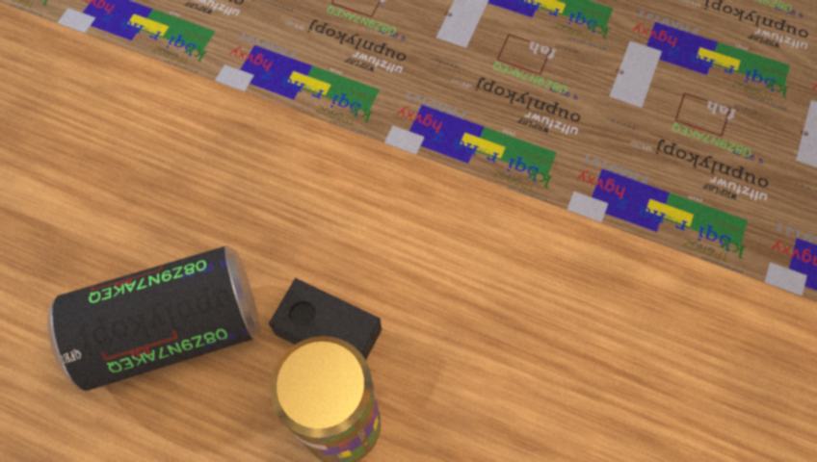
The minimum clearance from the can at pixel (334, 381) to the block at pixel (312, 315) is 0.8 centimetres.
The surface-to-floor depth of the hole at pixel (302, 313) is 0.7 centimetres.
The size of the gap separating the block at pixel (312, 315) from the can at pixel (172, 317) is 0.7 centimetres.
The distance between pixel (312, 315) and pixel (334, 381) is 13.4 centimetres.
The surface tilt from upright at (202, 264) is 62 deg.
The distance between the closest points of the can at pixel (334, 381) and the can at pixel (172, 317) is 5.2 centimetres.
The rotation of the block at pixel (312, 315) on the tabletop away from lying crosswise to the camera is 26 deg.
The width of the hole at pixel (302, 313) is 1.8 centimetres.
